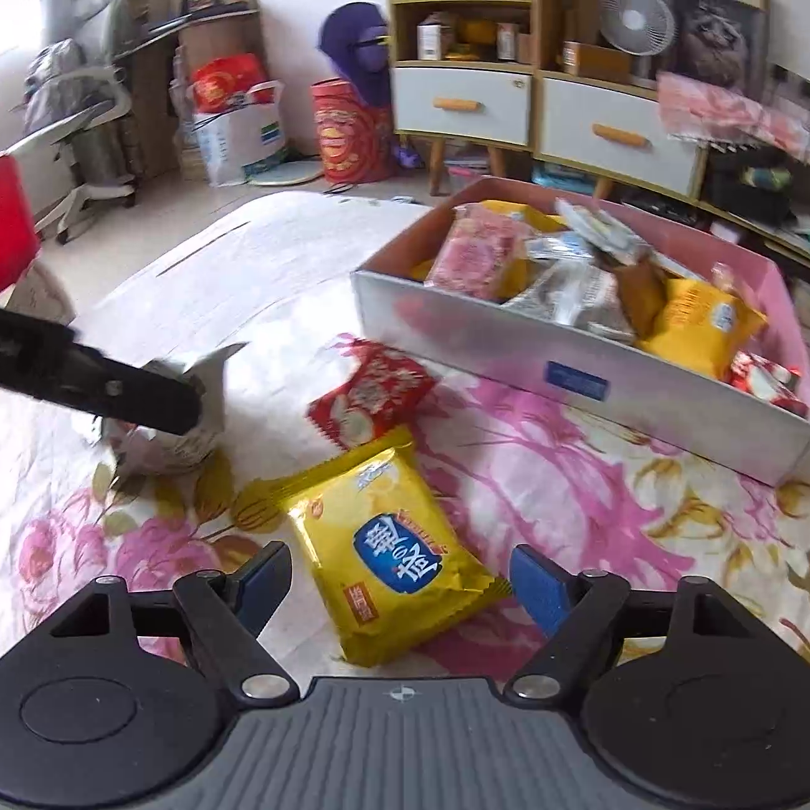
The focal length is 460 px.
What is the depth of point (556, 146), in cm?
86.0
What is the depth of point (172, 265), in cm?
36.3
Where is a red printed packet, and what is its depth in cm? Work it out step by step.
Pixel: (379, 397)
Edges: (336, 443), (401, 353)
Size in the image = sqrt((401 - 336)^2 + (443 - 353)^2) = 111 px
True size: about 5.3 cm
Depth = focal length * true size / size in the image = 460 * 5.3 / 111 = 22.0 cm
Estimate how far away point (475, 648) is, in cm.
14.9
